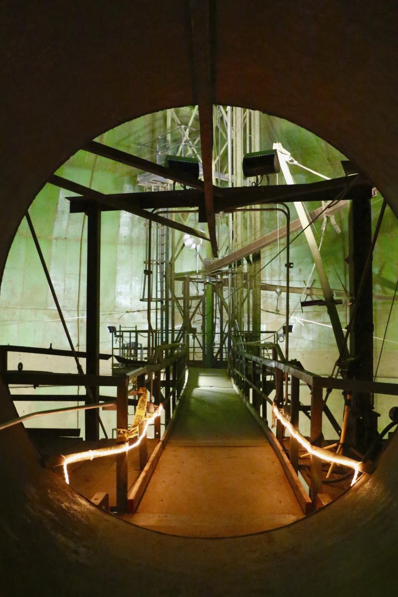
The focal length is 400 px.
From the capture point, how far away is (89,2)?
1906 millimetres

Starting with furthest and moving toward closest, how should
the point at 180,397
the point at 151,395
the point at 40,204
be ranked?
the point at 40,204
the point at 180,397
the point at 151,395

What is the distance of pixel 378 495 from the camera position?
77.7 inches

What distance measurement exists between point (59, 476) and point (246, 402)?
4.70 m

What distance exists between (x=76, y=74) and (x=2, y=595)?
234 cm

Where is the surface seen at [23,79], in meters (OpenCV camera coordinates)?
(-0.78, -0.97, 1.85)

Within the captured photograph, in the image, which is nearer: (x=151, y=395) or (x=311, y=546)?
(x=311, y=546)

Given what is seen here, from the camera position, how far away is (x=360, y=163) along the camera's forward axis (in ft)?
9.05

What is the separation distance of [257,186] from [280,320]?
37.0 ft

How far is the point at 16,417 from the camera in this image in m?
2.05

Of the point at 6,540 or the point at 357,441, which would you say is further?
the point at 357,441

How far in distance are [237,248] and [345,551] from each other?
1017 centimetres

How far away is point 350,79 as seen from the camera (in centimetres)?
217

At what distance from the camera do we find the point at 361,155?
2.65 meters

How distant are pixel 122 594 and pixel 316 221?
13.9 meters

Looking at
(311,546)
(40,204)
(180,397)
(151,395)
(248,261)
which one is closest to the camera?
(311,546)

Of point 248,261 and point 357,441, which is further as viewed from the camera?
point 248,261

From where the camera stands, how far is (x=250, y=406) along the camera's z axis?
6539 mm

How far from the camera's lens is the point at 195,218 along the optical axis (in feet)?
52.9

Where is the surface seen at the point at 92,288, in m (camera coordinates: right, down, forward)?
(-1.32, -0.13, 5.04)

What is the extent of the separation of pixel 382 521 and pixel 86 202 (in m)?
4.37

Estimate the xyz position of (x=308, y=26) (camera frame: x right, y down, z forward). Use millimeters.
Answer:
(557, -1375, 2066)

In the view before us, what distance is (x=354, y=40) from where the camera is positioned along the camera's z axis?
1.97 metres
